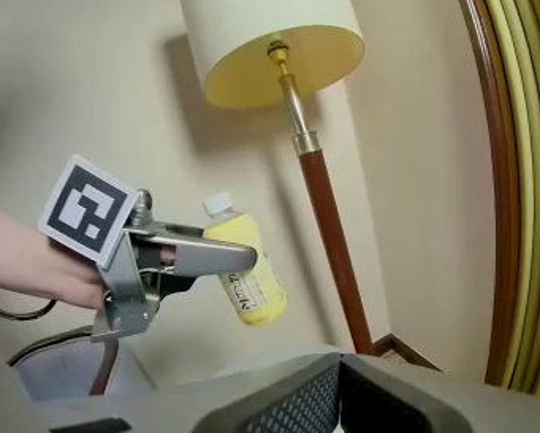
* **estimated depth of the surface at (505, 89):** 30.2 centimeters
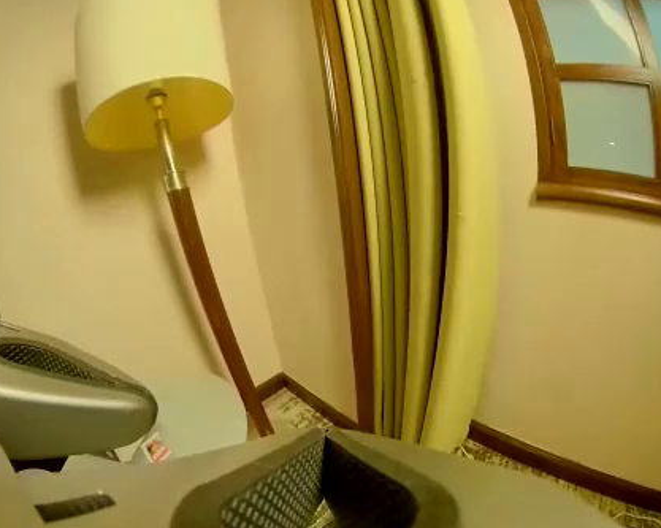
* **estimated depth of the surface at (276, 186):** 80.5 centimeters
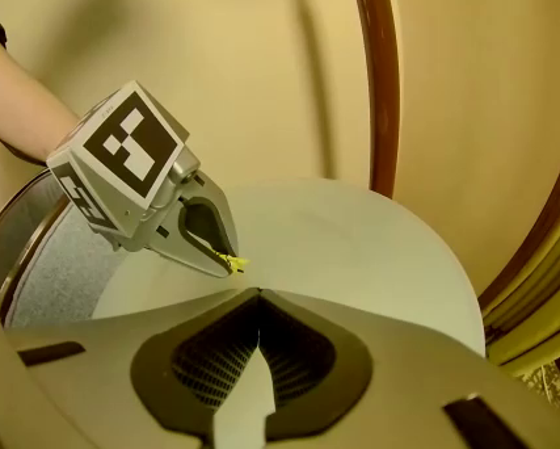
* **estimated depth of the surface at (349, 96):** 56.5 centimeters
